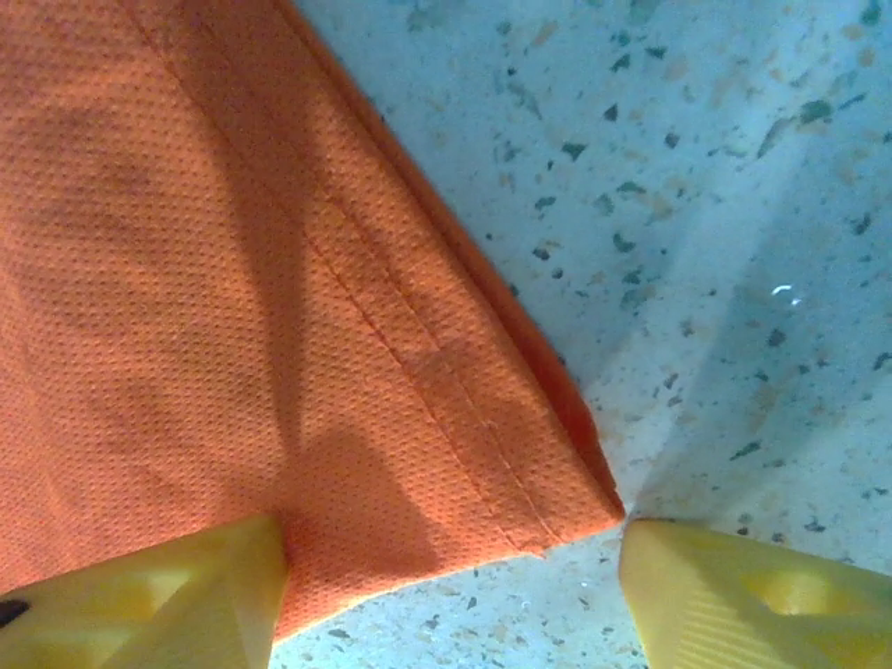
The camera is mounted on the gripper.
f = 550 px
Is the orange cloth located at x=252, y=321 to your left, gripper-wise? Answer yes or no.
yes
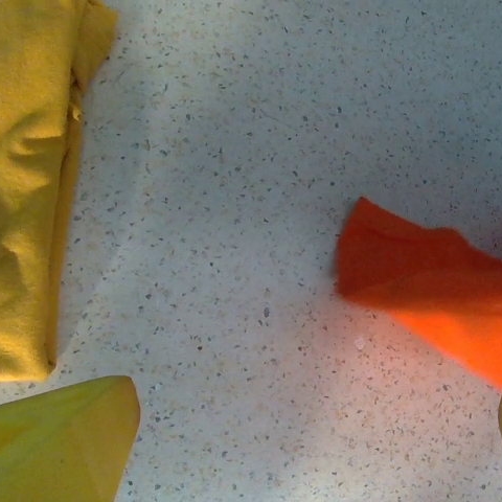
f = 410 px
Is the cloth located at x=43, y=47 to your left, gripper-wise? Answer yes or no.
yes
